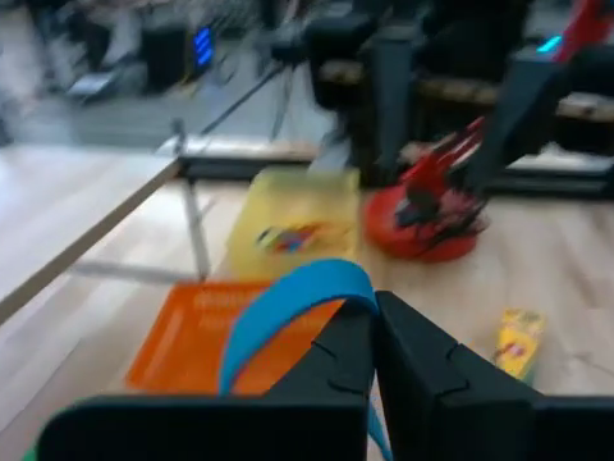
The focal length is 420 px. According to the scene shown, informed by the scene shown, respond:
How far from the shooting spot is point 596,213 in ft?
1.74

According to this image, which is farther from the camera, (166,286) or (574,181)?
(574,181)

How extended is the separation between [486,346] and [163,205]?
476 mm

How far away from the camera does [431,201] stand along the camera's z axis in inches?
18.93

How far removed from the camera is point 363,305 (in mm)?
93

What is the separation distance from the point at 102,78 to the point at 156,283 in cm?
436.0

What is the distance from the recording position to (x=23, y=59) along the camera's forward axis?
13.580 feet

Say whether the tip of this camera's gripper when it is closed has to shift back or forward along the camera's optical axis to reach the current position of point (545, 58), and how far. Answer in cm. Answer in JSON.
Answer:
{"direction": "forward", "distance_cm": 8.6}

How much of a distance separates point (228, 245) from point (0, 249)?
18.4 centimetres

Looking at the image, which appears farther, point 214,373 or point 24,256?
point 214,373

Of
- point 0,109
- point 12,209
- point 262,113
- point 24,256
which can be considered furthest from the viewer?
point 0,109

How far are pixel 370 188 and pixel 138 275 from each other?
33.0 cm

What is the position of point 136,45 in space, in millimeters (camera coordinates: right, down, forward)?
(-1609, -1751, 4036)

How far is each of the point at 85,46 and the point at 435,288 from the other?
15.209ft

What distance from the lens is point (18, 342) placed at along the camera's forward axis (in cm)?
40.9

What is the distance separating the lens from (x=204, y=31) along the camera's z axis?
13.782 feet

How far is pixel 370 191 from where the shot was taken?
60.9 centimetres

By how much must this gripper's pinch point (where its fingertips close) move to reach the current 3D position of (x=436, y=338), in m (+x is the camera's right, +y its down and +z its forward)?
(0.007, 0.000, -0.033)

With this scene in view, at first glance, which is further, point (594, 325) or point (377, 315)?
point (594, 325)

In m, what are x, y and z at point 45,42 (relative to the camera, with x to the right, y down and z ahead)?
(-2.452, -1.764, 4.058)

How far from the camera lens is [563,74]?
18.8cm

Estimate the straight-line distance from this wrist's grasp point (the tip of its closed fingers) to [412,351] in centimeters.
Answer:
3.7

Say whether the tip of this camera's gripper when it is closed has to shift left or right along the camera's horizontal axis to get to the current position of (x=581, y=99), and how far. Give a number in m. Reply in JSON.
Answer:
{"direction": "right", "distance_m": 0.125}

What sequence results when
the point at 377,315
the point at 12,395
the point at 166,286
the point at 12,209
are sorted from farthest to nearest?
the point at 166,286
the point at 12,395
the point at 12,209
the point at 377,315

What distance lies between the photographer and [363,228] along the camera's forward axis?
1.702 feet

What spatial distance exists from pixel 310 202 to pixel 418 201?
0.463 ft

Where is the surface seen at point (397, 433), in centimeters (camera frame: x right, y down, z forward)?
(1.8, 4.0, 8.0)
